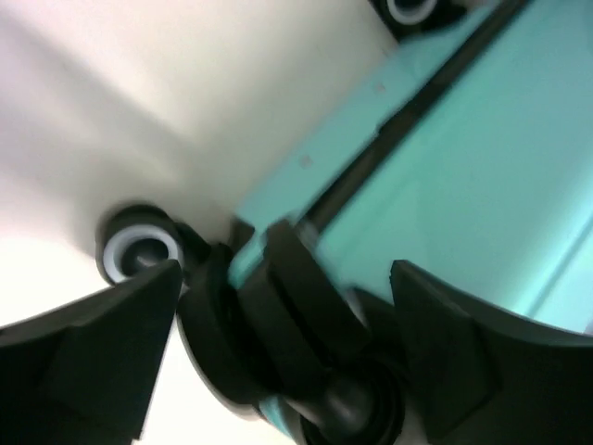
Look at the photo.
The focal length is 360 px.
(1) Quick check: fingertips to the wheel located at <139, 255>, along the approach axis, how far, in inches? Round it. Write numbers in words.
Solution: Two inches
(2) L/R offset to the wheel located at <139, 255> from the tips, in inches? Round it. Write numbers in words.
Solution: Four inches left
